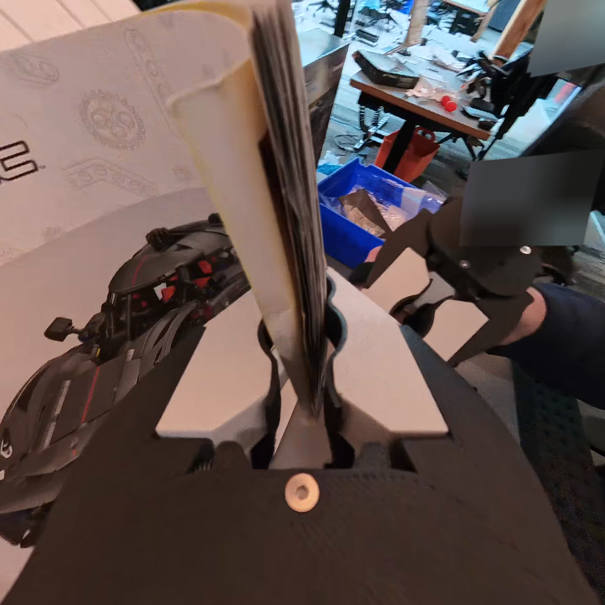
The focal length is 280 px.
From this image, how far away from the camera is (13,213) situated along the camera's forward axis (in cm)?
10.5

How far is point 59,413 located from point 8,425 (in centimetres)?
1.4

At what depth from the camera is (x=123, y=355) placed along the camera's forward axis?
0.130 meters

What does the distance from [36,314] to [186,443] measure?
9.4cm

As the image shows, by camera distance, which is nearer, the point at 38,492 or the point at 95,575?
the point at 95,575

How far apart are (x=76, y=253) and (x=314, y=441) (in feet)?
1.071

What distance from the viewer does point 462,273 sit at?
171 millimetres

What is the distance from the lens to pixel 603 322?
0.296 meters

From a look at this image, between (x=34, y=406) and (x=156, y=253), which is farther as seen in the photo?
(x=156, y=253)

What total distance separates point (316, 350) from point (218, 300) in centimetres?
9.4

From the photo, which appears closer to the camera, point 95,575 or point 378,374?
point 95,575

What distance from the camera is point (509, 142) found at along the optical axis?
123.36 inches

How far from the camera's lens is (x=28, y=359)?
10.6cm

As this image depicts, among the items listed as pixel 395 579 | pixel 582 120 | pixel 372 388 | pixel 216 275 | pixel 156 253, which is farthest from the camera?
pixel 216 275

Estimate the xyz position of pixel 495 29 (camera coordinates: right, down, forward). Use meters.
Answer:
(2.940, -4.156, 4.168)

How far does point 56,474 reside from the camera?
112mm

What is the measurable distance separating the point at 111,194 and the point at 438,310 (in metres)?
0.179

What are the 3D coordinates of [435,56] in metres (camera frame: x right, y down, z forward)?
(0.959, -1.767, 1.970)

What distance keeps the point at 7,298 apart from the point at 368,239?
0.436 meters

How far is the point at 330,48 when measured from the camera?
45.8 centimetres

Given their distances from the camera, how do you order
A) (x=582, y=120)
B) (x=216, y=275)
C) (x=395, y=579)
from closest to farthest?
(x=395, y=579), (x=582, y=120), (x=216, y=275)

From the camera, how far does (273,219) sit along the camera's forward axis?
0.200 ft

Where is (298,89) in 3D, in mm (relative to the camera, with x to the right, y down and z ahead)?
(-1, -50, 64)
